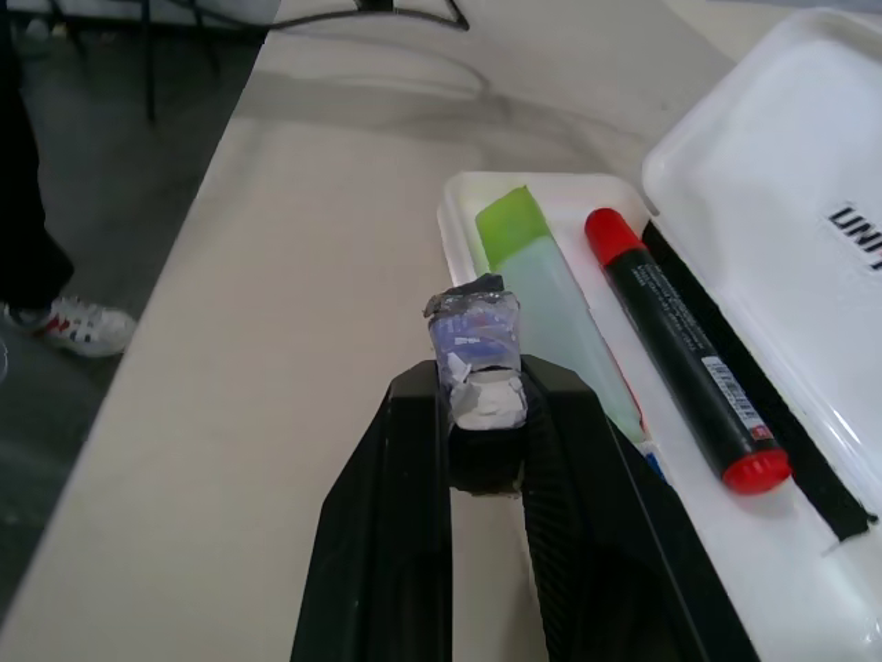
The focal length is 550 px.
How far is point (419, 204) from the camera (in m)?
0.254
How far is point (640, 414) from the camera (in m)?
0.159
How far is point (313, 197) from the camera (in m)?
0.250
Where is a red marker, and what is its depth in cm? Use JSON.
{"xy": [742, 451], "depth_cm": 15.5}
